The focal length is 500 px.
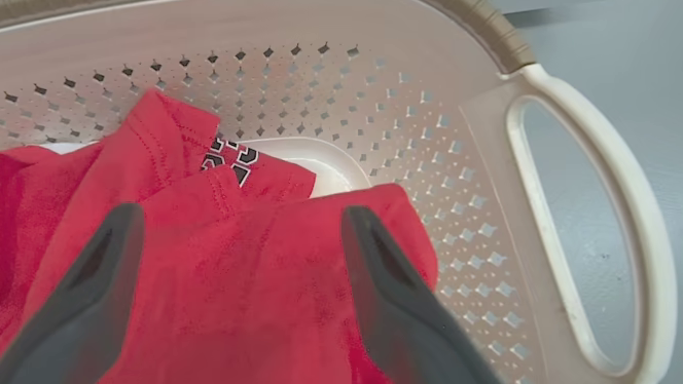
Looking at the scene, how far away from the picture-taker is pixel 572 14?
355 millimetres

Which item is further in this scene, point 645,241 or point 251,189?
point 251,189

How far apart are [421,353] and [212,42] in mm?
132

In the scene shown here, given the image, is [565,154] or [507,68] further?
[565,154]

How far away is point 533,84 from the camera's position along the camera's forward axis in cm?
16.6

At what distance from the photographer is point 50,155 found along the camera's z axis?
0.206 metres

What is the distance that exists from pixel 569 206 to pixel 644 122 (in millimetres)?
91

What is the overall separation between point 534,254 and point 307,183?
0.113m

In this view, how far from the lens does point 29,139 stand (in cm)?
19.9

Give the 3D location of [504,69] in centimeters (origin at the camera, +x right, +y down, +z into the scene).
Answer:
(5.3, -4.1, 17.5)

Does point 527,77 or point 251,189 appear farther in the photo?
point 251,189

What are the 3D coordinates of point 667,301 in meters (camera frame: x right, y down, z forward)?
(0.085, 0.029, 0.149)

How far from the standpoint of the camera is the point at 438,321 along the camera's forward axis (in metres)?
0.081

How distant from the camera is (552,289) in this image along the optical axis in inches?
7.16

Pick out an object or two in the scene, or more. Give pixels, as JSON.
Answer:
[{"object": "clothes", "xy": [231, 360]}]

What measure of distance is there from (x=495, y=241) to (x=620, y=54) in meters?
0.237

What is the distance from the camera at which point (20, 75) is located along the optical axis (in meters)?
0.157

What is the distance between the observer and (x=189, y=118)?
207mm
